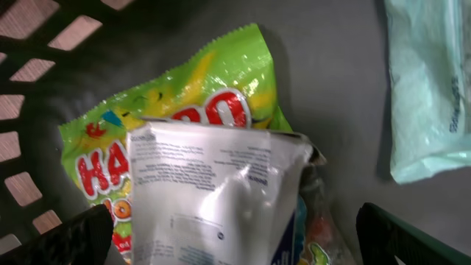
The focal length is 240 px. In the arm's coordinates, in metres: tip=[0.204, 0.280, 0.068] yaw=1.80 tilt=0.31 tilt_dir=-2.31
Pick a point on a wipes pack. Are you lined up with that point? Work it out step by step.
Wipes pack: pixel (216, 174)
Where the gripper would land: (235, 211)
Gap right in the image ≈ -0.009 m
Gap up in the image ≈ 0.014 m
Image right, in the arm's axes = (cos(yaw), sin(yaw)) = (cos(1.80), sin(1.80)) = (-0.227, 0.974)
Image up, in the arm's axes = (-sin(yaw), cos(yaw)) = (-0.974, -0.227)
Move = gap right × image right + gap up × image up = -0.009 × (-0.227, 0.974) + 0.014 × (-0.974, -0.227) = (-0.012, -0.012) m
Target = tip + move = (0.204, 0.280) + (-0.012, -0.012) = (0.192, 0.268) m
Distance to move = √((-0.012)² + (-0.012)²) = 0.017 m
Lined up (within 0.02 m)? 0.017 < 0.02, so yes
